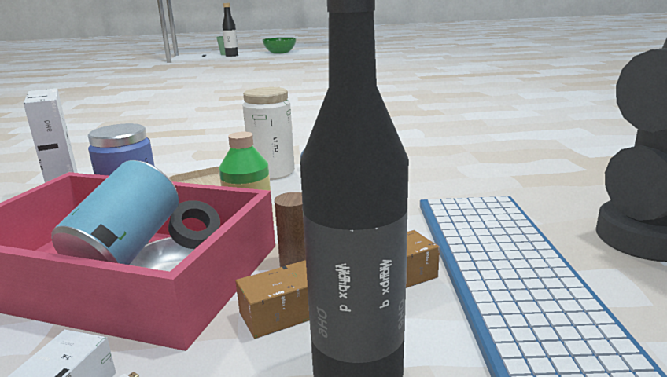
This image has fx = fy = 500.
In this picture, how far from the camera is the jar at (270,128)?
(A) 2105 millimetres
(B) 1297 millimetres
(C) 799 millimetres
C
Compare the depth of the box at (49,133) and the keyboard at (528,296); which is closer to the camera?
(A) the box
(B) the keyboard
B
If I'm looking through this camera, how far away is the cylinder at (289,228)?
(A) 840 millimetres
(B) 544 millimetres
B
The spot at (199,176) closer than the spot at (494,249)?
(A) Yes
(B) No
B
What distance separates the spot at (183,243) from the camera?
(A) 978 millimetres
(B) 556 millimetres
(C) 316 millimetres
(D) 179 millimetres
B
